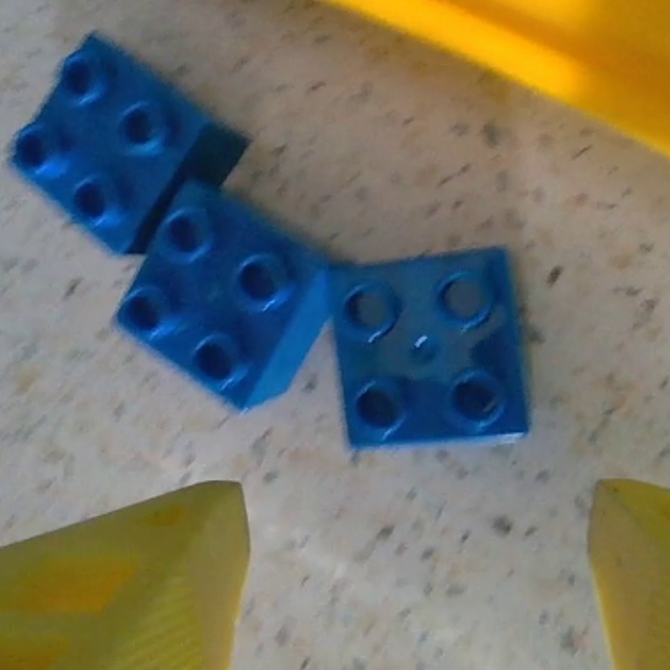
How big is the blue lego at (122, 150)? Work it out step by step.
Physical size ≈ 3.0 cm
Edge pixels: (72, 219), (169, 86)
Size in pixels = √((169 − 72)² + (219 − 86)²) = 165 px
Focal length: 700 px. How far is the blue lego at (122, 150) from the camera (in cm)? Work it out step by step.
Depth = focal length × physical size / size in pixels = 700 × 3.0 / 165 = 12.7 cm
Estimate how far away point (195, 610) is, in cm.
7.3
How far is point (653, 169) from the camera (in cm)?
12.6
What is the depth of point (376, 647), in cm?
13.6
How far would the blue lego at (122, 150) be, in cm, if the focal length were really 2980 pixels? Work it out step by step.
Depth = focal length × physical size / size in pixels = 2980 × 3.0 / 165 = 54.2 cm
